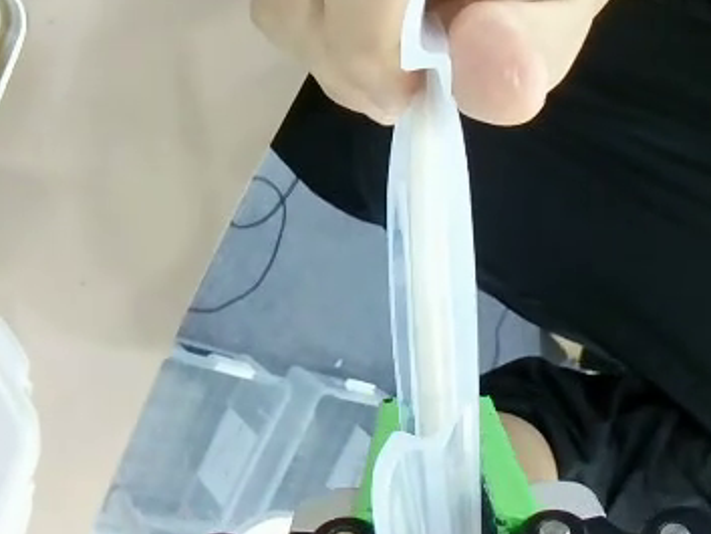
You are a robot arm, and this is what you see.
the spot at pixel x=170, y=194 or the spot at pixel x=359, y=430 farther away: spot at pixel x=359, y=430
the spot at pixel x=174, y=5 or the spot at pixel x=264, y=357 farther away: spot at pixel x=264, y=357
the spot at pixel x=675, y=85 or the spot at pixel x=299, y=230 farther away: spot at pixel x=299, y=230
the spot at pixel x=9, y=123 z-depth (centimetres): 46.8
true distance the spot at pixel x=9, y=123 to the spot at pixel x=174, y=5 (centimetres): 14.5
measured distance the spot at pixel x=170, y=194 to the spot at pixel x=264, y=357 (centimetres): 128.2
